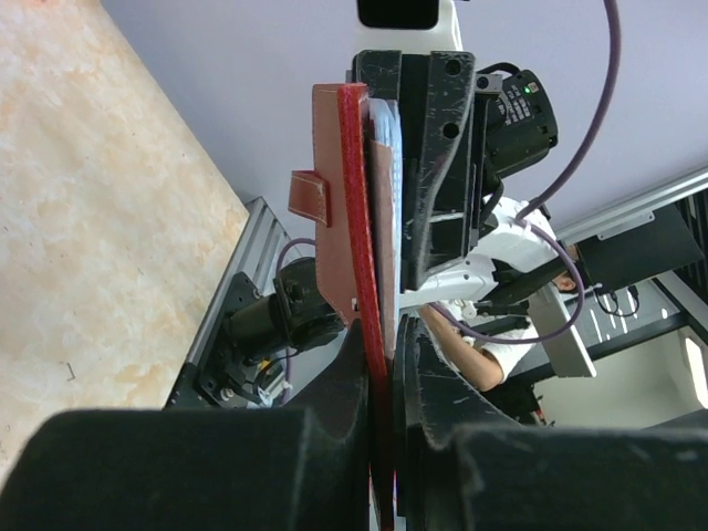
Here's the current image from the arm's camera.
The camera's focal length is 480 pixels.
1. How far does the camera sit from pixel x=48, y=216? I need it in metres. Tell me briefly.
Seen from the camera, pixel x=48, y=216 lies at a depth of 0.395 m.
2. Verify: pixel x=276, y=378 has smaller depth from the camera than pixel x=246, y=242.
yep
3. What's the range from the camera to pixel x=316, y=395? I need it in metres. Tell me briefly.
Looking through the camera, pixel x=316, y=395 is about 0.090 m away.
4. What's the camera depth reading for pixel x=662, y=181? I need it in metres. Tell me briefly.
In camera coordinates, pixel x=662, y=181 has a depth of 0.771 m.
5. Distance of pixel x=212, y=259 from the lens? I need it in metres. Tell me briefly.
Along the camera's viewing axis, pixel x=212, y=259 is 0.592 m out.
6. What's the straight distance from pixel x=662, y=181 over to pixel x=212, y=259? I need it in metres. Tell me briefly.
The estimated distance from pixel x=212, y=259 to pixel x=662, y=181 is 0.730 m.
